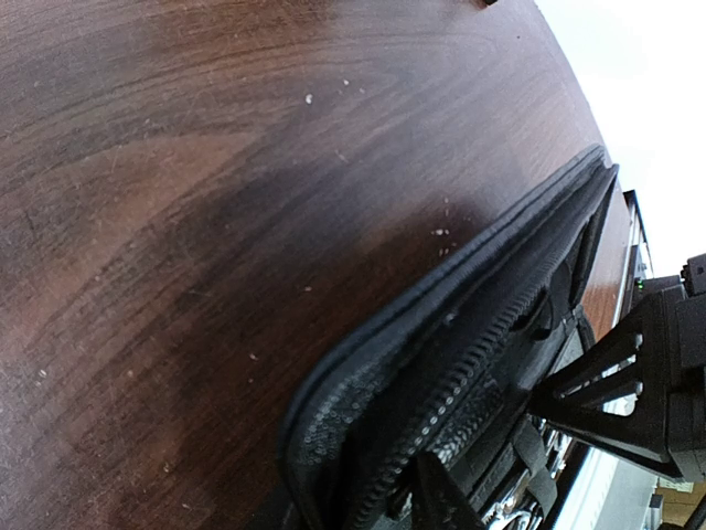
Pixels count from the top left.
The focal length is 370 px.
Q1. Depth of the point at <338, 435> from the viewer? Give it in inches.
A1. 3.2 in

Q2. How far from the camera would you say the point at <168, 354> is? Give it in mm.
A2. 83 mm

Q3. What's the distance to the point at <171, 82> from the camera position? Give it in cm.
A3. 9.1 cm

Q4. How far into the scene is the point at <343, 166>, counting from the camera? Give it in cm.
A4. 12.6 cm

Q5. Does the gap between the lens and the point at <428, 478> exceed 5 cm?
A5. yep

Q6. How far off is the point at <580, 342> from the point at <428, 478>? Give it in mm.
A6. 193 mm

